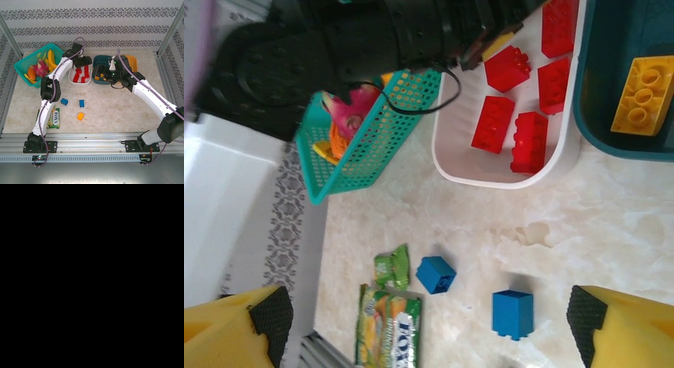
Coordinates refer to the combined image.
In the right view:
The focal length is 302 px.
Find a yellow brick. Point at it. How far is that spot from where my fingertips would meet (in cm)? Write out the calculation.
Where the fingertips would meet: pixel (431, 301), depth ≈ 9.3 cm
Yellow brick: pixel (643, 92), depth ≈ 24.8 cm
Ahead = object depth − fingertip depth = 24.8 − 9.3 = 15.5 cm
Right of the fingertips ≈ 17.8 cm
Down from the fingertips ≈ -11.4 cm
Straight-line distance = √(ahead² + right² + down²) = √(15.5² + 17.8² + (-11.4)²) = 26.2 cm
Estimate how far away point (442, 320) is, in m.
0.408
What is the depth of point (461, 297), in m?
0.390
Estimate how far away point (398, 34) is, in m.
0.216
